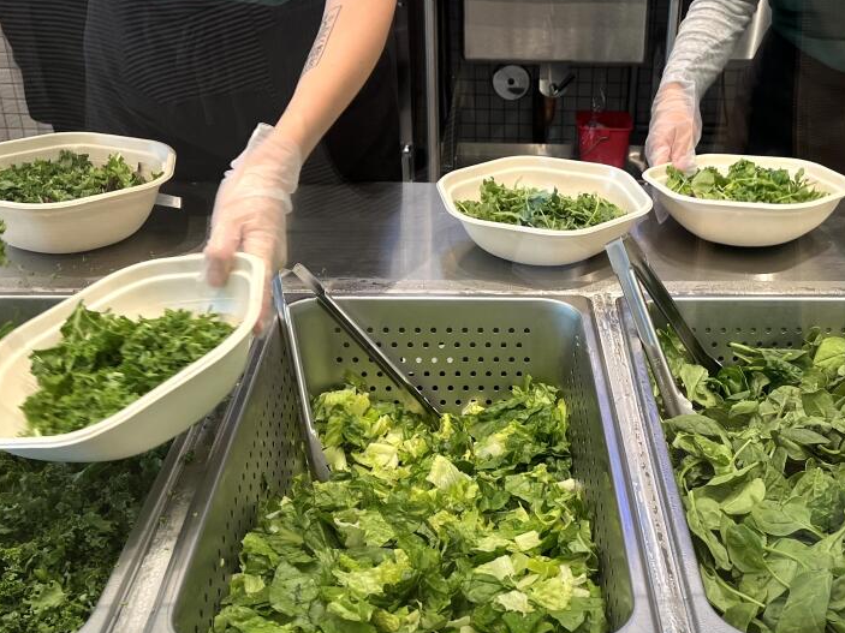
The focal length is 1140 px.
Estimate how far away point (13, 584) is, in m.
0.715
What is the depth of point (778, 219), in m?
1.094
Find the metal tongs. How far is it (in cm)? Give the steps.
Location: (361, 344)
Edge pixels: (292, 266), (430, 424)
Apparent span = sqrt((430 - 292)**2 + (424 - 266)**2) = 210 px
True span ~ 18.5 cm
Distance from the camera = focal length * true span / apparent span = 1140 * 18.5 / 210 = 100.4 cm
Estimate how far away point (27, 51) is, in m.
1.196
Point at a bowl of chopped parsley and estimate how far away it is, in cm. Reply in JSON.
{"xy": [114, 365], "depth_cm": 78.1}
